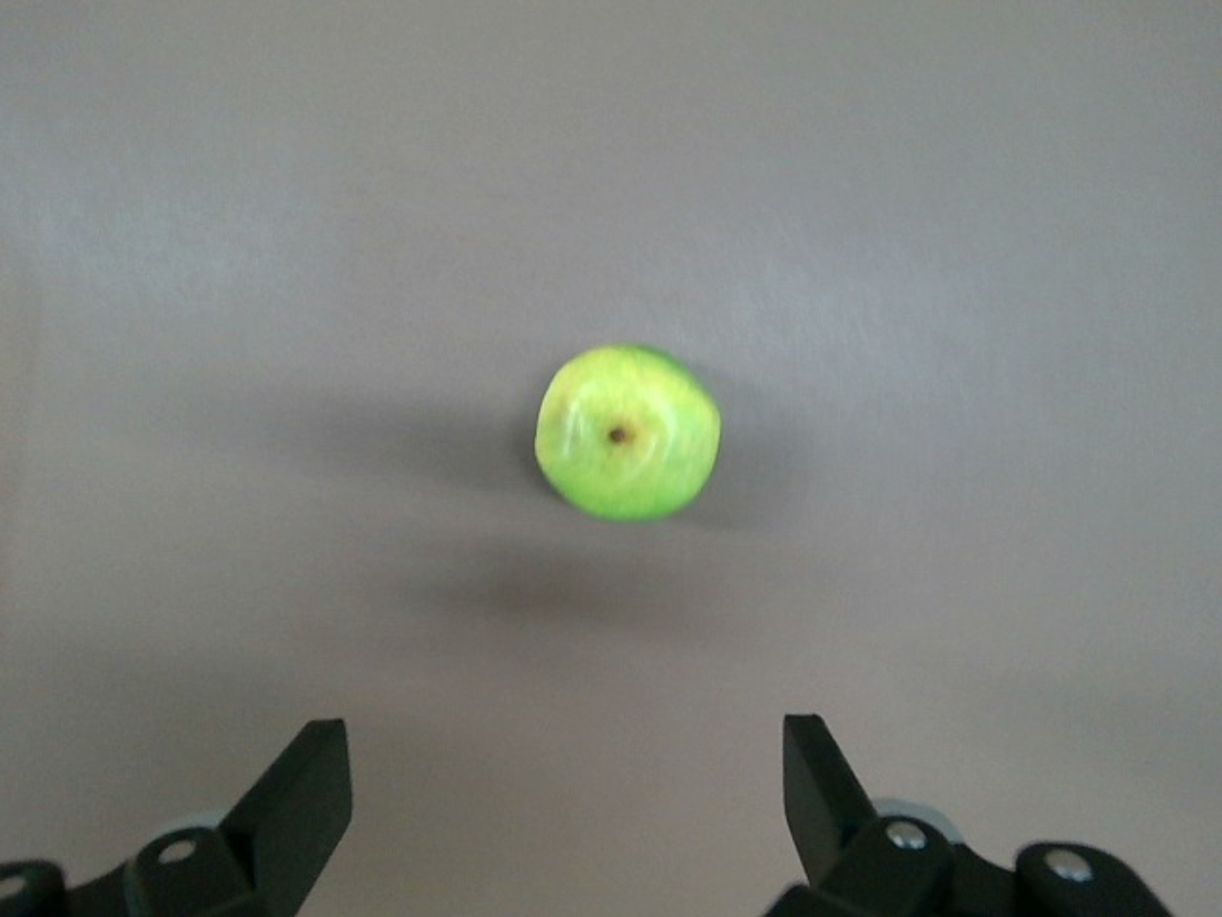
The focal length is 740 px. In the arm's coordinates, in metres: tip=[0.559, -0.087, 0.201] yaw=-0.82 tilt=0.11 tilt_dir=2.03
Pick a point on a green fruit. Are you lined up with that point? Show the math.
Green fruit: pixel (631, 425)
Spot straight below the gripper: (635, 547)
Gap right in the image ~ 0.004 m
Gap up in the image ~ 0.063 m
Image right, in the arm's axes = (cos(yaw), sin(yaw)) = (cos(-0.82), sin(-0.82)) = (0.682, -0.731)
Image up, in the arm's axes = (-sin(yaw), cos(yaw)) = (0.731, 0.682)
Move = gap right * image right + gap up * image up = 0.004 * (0.682, -0.731) + 0.063 * (0.731, 0.682) = (0.049, 0.040) m
Goal = tip + move = (0.559, -0.087) + (0.049, 0.040) = (0.608, -0.047) m
Distance to move = sqrt(0.049**2 + 0.040**2) = 0.063 m
Lined up (within 0.02 m)? 0.063 >= 0.02, so no
